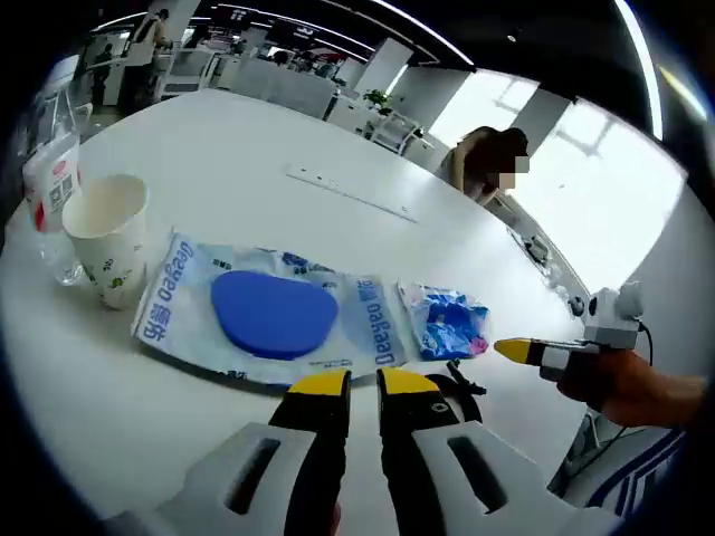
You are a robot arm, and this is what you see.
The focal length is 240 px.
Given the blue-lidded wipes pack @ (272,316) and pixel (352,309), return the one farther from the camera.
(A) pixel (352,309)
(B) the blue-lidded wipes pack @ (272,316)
A

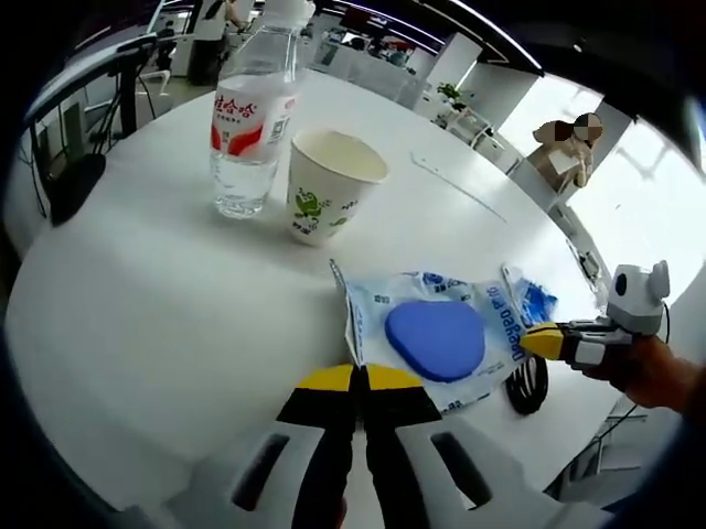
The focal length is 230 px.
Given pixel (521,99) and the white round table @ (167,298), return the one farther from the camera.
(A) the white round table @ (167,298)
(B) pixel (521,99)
B

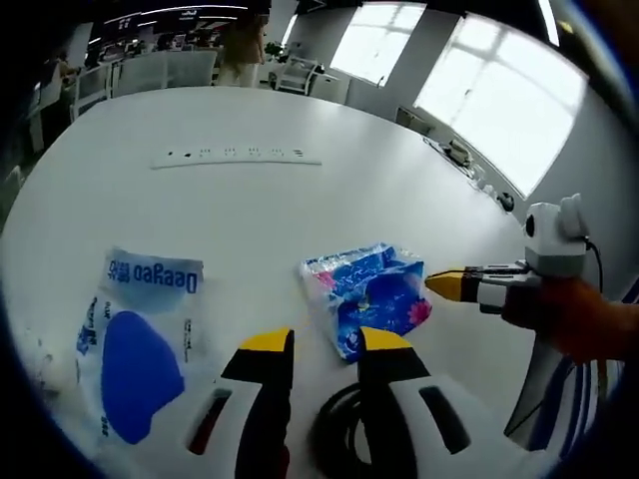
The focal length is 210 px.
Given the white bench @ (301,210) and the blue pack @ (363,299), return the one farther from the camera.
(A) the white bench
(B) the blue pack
A

